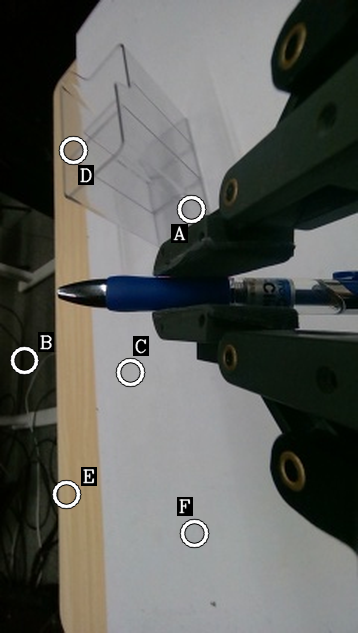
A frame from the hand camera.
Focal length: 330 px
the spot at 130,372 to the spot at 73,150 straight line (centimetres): 19.5
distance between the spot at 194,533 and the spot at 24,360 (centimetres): 167.8
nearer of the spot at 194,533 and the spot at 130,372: spot at 194,533
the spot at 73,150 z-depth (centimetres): 26.2
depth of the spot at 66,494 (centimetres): 35.1
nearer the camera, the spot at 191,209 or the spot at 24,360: spot at 191,209
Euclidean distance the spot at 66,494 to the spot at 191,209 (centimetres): 32.4
